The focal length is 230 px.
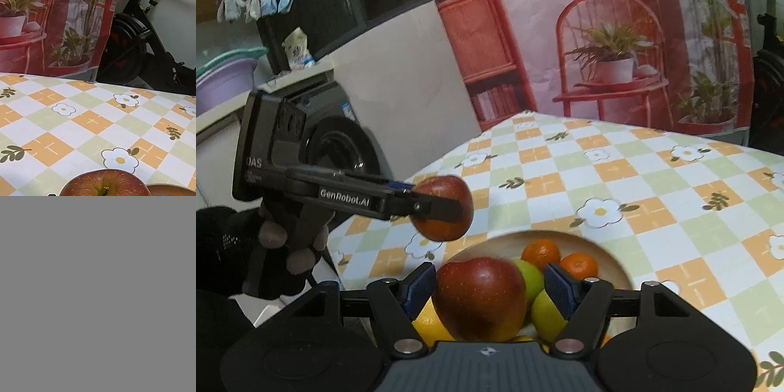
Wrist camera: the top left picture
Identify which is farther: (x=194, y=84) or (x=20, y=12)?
(x=194, y=84)

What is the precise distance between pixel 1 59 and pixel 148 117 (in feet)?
2.215

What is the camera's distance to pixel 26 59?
0.990m

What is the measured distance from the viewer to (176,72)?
1151 mm

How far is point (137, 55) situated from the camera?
144.5cm

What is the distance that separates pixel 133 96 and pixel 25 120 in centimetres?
27.0

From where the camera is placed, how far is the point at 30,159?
0.292 meters

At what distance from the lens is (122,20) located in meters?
1.435

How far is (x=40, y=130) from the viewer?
0.351 metres

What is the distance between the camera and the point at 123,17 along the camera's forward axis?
1.426m

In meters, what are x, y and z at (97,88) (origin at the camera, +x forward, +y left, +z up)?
(0.537, 0.001, 0.023)

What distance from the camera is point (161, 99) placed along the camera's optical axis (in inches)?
22.29

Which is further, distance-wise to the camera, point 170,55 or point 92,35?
point 92,35

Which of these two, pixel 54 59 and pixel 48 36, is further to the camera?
pixel 54 59

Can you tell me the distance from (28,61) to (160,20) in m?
1.045

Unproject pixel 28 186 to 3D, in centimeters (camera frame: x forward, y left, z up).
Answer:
(25.0, 8.5, -10.2)

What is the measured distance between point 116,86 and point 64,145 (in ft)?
0.912

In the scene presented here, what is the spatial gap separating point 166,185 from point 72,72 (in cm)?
110.5

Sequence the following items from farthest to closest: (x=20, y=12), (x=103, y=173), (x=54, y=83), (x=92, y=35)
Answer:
1. (x=92, y=35)
2. (x=20, y=12)
3. (x=54, y=83)
4. (x=103, y=173)

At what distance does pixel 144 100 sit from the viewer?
0.534m

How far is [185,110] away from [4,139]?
0.421 meters

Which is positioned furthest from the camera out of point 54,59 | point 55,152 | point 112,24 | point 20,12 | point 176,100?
point 112,24

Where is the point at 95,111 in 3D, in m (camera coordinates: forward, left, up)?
(0.437, 0.004, -0.025)
